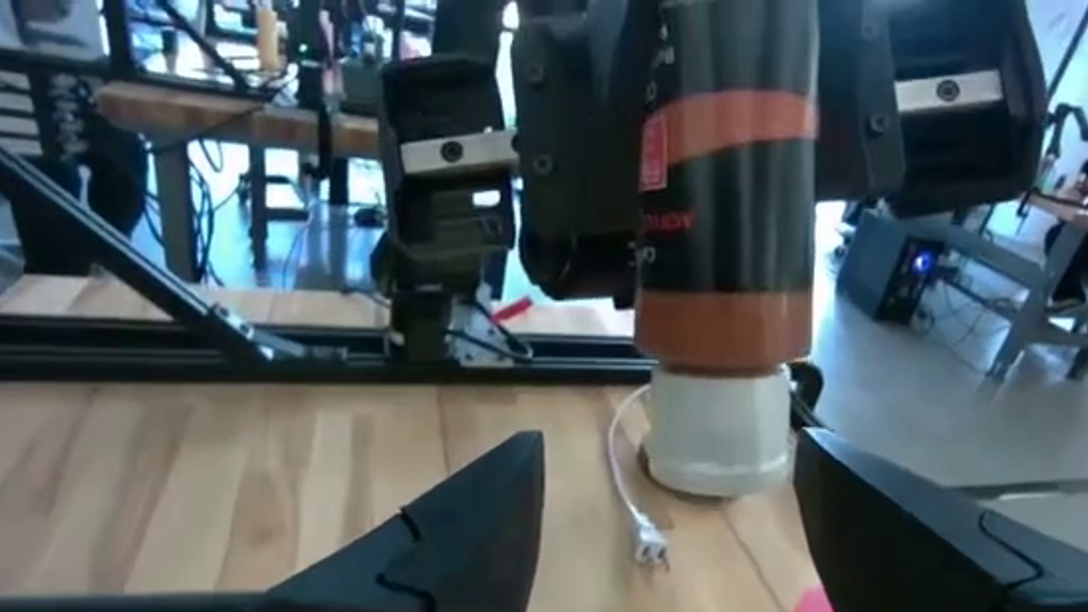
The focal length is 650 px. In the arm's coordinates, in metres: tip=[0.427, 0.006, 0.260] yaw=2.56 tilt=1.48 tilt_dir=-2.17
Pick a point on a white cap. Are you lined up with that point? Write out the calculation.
White cap: at (717, 430)
Going straight down, the gripper lands: below the picture
Gap right in the picture ≈ 0.006 m
Gap up in the picture ≈ 0.009 m
Picture right, in the arm's axes = (cos(yaw), sin(yaw)) = (cos(2.56), sin(2.56)) = (-0.836, 0.549)
Picture up, in the arm's axes = (-sin(yaw), cos(yaw)) = (-0.549, -0.836)
Move = gap right × picture right + gap up × picture up = 0.006 × (-0.836, 0.549) + 0.009 × (-0.549, -0.836) = (-0.010, -0.004) m
Target = tip + move = (0.427, 0.006) + (-0.010, -0.004) = (0.417, 0.002) m
Length of the move = √((-0.010)² + (-0.004)²) = 0.011 m
Lined up (within 0.02 m)? 0.011 < 0.02, so yes
